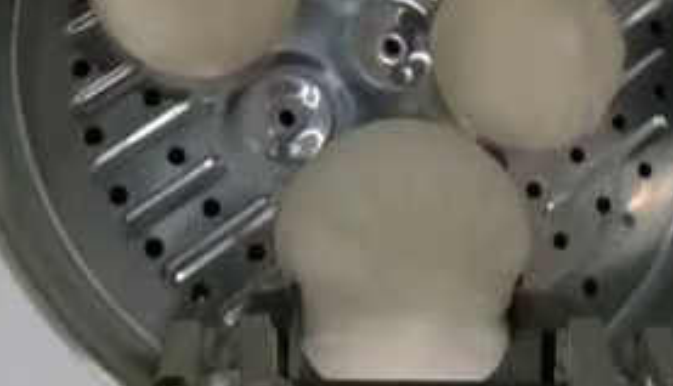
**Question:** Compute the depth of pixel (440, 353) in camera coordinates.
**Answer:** 225 mm

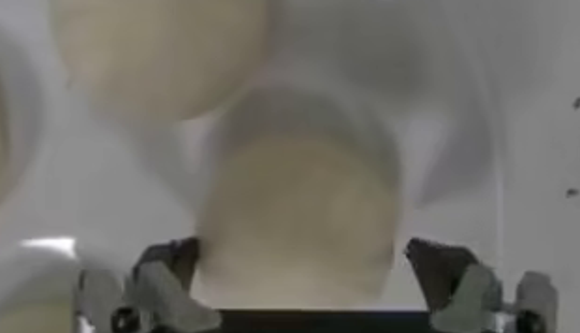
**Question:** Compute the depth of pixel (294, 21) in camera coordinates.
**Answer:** 242 mm

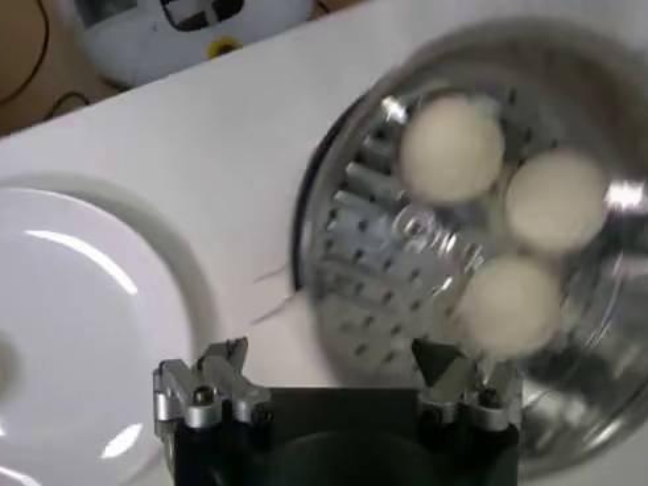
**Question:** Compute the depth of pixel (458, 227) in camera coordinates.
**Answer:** 354 mm

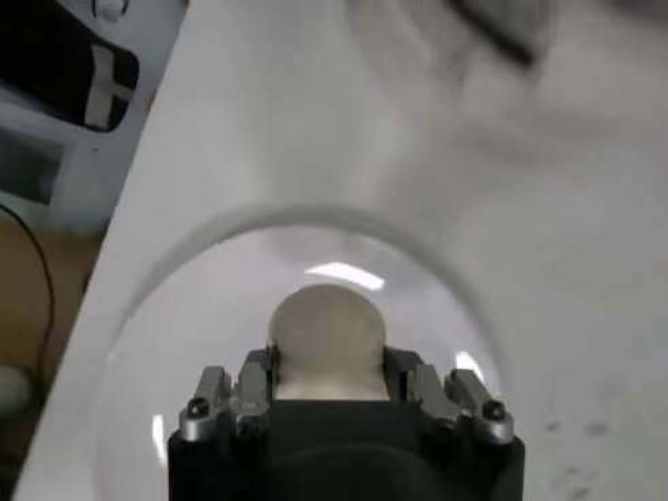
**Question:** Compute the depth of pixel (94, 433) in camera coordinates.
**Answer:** 314 mm

